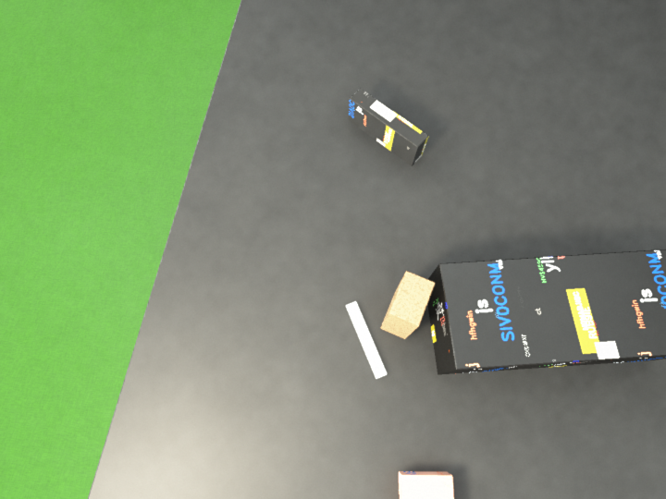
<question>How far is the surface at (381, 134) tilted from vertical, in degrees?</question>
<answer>approx. 0°</answer>
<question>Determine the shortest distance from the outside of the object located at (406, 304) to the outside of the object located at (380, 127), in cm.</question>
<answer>approx. 16.0 cm</answer>
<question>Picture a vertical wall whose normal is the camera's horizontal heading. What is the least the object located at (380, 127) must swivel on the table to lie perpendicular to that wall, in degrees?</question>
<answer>approx. 47°</answer>
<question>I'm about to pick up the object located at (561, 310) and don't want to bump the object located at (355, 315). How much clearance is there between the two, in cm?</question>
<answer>approx. 5.2 cm</answer>
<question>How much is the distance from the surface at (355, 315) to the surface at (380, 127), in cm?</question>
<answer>approx. 22.2 cm</answer>
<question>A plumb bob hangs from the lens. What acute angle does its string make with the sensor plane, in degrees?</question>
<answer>approx. 70°</answer>
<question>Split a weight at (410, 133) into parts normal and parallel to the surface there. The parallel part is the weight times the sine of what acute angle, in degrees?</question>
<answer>approx. 1°</answer>
